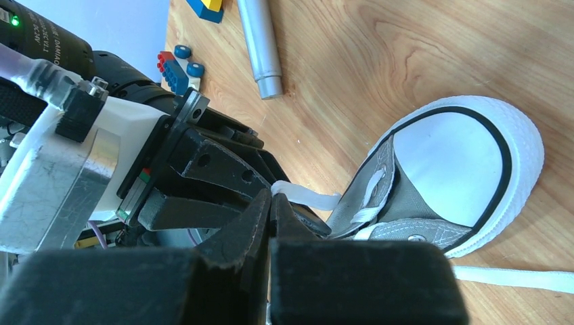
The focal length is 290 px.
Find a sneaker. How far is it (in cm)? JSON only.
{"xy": [443, 182], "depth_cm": 15.5}
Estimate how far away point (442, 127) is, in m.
0.153
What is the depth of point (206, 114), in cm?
17.5
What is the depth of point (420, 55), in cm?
20.1
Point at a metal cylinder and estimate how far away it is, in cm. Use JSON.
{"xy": [260, 52], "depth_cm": 30.6}
